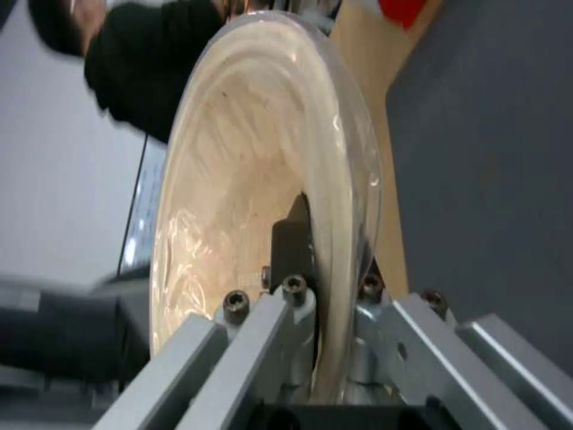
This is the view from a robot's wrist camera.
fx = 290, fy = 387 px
**Say which is nearer to the lens: the spot at pixel <295, 180> or the spot at pixel <486, 234>. Tell me briefly.**
The spot at pixel <295, 180>, by the look of it.

**Which is further off, the bowl at <251, 180> or the spot at pixel <477, 93>? Tell me briefly.**
My answer is the spot at pixel <477, 93>.

**What's the camera's distance to the spot at pixel <489, 57>? Tell me briefly.**
Estimated at 30.5 centimeters.

**From this vantage point, how far off is the spot at pixel <471, 38>? Tell me briefly.**
That's 32.8 centimeters.

**Tell me how far it is between the spot at pixel <477, 93> and the bowl at <251, 180>. Tell me briefly.**
About 28.3 centimeters, straight-line.

